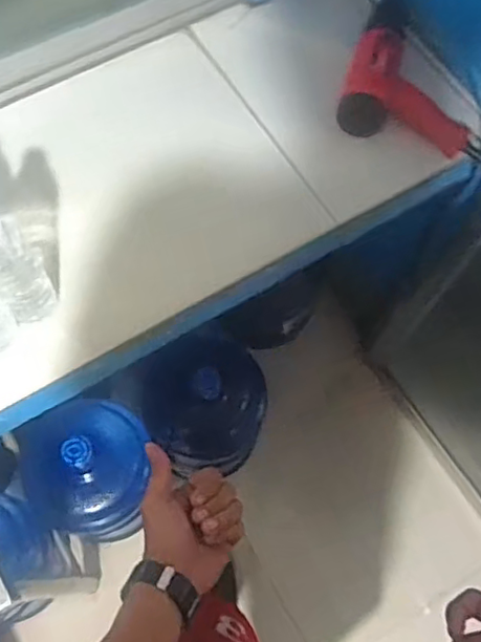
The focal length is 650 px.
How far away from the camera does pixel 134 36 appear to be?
3.287ft

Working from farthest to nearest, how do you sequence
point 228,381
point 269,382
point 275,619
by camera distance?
point 269,382, point 275,619, point 228,381

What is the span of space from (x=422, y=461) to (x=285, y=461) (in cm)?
36.8

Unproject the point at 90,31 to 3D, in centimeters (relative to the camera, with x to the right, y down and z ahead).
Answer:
(-22.4, -43.1, 96.0)

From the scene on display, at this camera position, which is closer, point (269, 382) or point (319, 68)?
point (319, 68)

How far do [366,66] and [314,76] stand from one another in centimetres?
7.4

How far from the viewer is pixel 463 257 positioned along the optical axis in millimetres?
1180

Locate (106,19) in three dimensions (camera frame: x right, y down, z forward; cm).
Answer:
(-20.0, -44.8, 95.8)

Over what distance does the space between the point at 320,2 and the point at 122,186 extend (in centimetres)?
46.3

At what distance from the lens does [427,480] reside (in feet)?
5.54

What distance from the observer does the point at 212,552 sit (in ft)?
2.07

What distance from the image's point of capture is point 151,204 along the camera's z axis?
923 mm

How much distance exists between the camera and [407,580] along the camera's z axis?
1.60m

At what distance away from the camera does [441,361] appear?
5.696 feet

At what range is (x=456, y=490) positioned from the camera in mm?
1674

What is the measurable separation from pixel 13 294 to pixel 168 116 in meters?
0.38

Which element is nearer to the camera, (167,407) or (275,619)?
(167,407)

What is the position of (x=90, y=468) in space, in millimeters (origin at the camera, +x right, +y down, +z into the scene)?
(-284, 279, 1214)

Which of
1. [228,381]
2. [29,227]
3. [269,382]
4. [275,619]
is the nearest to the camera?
[29,227]

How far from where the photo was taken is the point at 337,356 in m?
1.69

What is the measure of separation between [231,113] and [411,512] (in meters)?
1.15

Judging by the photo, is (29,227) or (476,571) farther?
(476,571)

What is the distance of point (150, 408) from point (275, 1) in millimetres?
790
